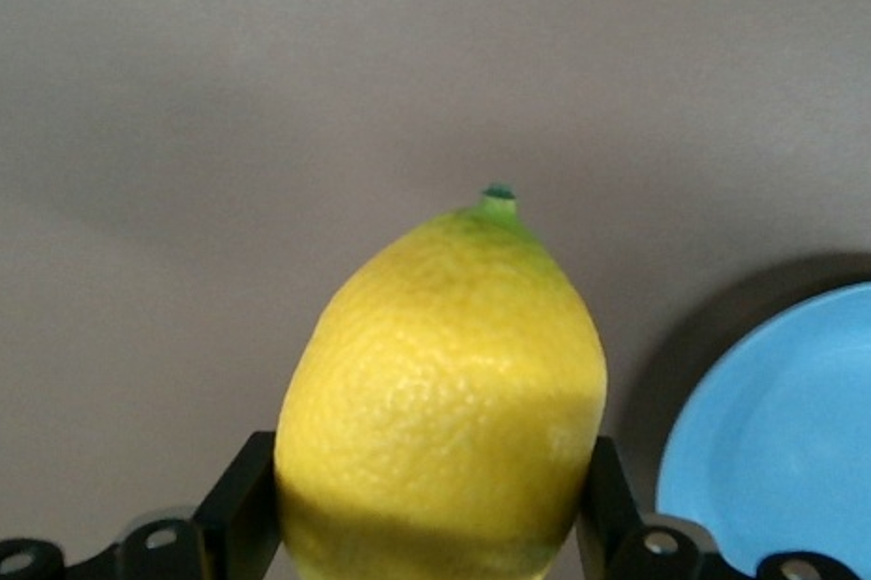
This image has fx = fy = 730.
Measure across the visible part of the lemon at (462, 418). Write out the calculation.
True size ≈ 7.0 cm
Opposite edges: (283, 538), (595, 330)
Size in the image = √((595 - 283)² + (538 - 330)²) = 375 px
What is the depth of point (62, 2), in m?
0.286
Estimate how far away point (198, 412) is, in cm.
33.2
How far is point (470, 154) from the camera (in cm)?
30.3
